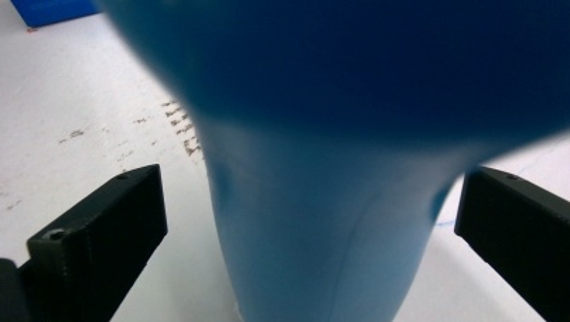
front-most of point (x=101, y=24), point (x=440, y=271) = point (x=440, y=271)
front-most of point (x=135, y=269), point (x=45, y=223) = point (x=135, y=269)
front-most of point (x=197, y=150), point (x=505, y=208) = point (x=505, y=208)
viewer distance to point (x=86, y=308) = 61 millimetres
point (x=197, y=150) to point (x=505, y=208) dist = 168 millimetres
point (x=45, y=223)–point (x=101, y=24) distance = 236 millimetres
